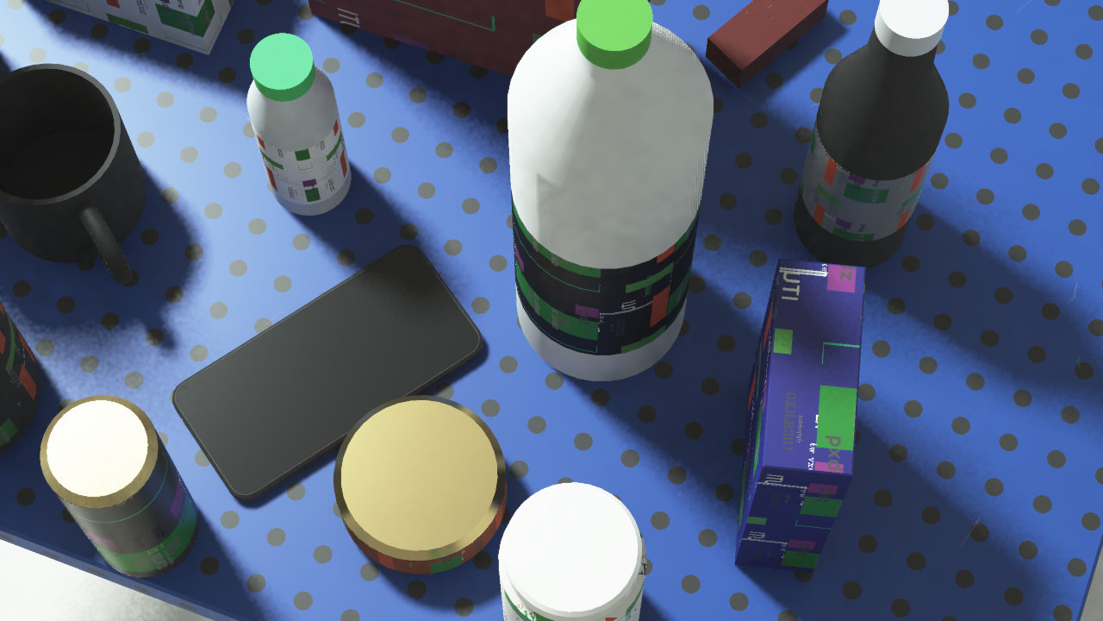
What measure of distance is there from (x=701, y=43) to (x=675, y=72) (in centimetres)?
30.8

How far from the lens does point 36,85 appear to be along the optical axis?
1163 millimetres

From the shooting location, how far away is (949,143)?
121.5cm

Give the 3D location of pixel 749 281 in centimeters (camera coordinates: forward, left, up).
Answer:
(118.8, -10.3, 1.5)

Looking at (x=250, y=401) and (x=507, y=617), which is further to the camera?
(x=250, y=401)

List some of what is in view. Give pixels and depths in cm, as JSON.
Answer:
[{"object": "can", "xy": [120, 485], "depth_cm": 101.0}]

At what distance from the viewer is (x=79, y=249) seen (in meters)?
1.178

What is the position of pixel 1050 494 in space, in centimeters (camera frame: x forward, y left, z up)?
(114.6, -25.2, -9.3)

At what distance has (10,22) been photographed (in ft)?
4.079

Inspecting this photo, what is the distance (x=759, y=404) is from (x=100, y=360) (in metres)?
0.352

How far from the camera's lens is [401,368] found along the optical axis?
1162 mm

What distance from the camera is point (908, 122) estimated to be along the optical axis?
1043 millimetres

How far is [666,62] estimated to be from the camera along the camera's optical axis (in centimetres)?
92.8

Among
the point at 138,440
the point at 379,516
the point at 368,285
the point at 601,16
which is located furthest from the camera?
the point at 368,285

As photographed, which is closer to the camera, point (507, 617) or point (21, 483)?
point (507, 617)

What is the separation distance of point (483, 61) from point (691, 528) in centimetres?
27.9

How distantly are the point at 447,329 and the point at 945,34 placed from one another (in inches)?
12.61

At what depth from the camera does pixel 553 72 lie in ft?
3.054
